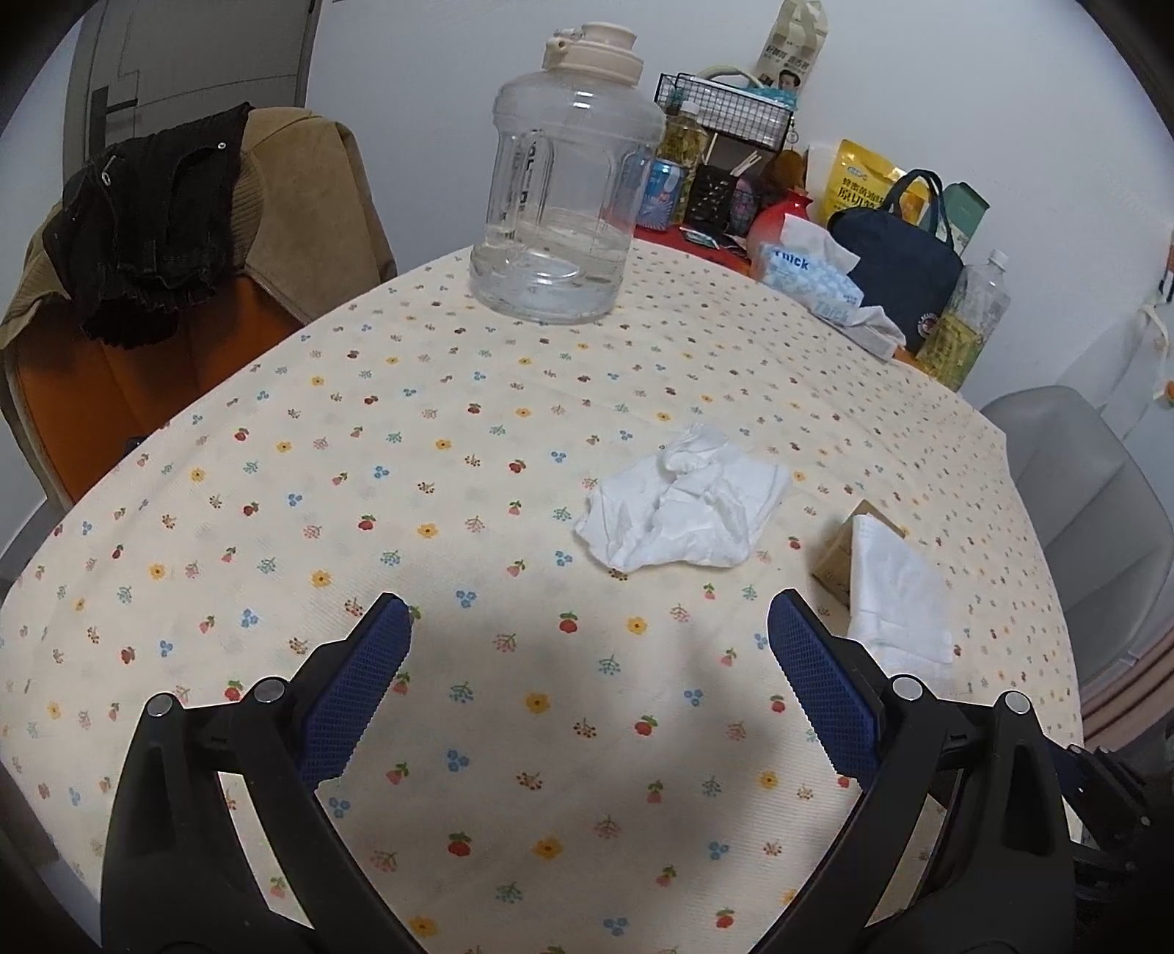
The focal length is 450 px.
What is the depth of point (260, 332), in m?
0.399
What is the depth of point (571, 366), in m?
0.276
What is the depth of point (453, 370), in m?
0.249
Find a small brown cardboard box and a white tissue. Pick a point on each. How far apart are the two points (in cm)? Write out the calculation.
Small brown cardboard box: at (833, 571), depth ≈ 18.7 cm
White tissue: at (698, 501), depth ≈ 18.8 cm
Difference across the image ≈ 7.8 cm
Depth difference = 18.8 − 18.7 = 0.1 cm
Straight-line distance = √(difference across the image² + depth difference²) = √(7.8² + 0.1²) = 7.8 cm
